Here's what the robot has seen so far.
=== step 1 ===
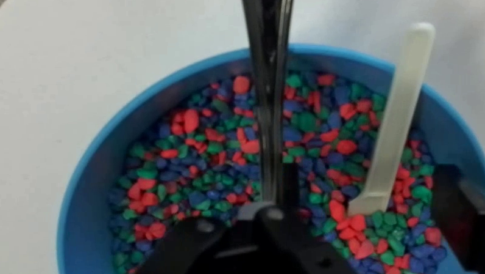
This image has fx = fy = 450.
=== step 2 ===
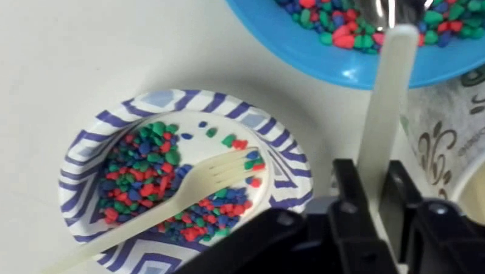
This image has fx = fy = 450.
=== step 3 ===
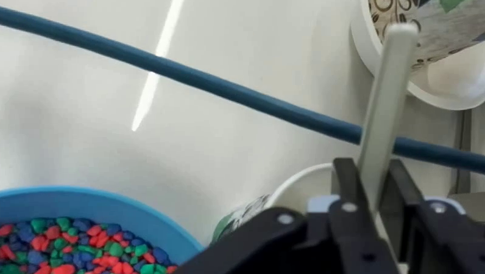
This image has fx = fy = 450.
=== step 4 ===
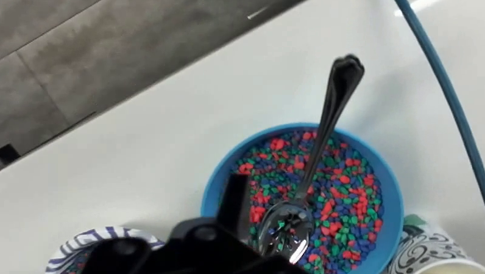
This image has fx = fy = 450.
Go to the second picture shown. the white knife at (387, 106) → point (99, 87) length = 7.3 inches
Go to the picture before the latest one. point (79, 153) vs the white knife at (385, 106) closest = The white knife at (385, 106)
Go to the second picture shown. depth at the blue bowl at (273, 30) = 7.8 inches
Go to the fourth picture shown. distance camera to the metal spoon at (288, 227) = 15.9 inches
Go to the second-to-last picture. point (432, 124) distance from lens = 14.9 inches
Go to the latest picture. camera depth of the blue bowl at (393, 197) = 14.7 inches
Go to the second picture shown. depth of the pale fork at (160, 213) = 11.2 inches
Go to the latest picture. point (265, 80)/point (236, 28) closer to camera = Point (265, 80)
